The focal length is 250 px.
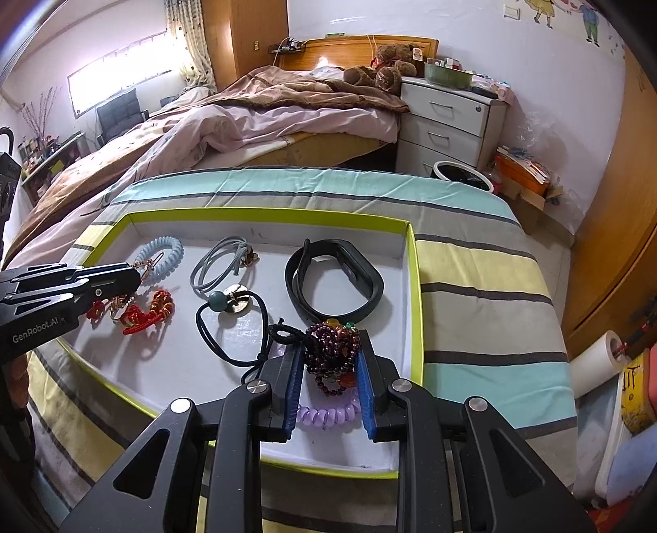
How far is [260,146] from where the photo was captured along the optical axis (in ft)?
2.276

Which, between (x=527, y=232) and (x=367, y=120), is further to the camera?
(x=527, y=232)

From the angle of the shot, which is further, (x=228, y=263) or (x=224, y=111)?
(x=224, y=111)

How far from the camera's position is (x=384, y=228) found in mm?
170

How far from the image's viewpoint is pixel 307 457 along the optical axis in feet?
0.329

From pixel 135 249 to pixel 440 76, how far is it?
1.096 m

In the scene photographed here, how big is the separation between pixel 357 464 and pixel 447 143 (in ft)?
3.620

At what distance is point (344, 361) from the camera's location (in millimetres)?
111

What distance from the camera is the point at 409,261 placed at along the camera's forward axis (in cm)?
15.2

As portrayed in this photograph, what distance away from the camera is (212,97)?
147.2 cm

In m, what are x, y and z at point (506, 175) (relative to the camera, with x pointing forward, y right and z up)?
(0.887, 0.836, 0.463)

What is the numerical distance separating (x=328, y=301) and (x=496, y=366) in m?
0.117

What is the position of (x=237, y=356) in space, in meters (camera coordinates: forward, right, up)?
(0.138, -0.052, -0.048)

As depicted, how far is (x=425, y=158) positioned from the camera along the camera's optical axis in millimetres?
980

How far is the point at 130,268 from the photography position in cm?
14.4

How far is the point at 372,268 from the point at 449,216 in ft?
0.400

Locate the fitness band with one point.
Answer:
(340, 282)

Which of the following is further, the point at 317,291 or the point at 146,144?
the point at 146,144
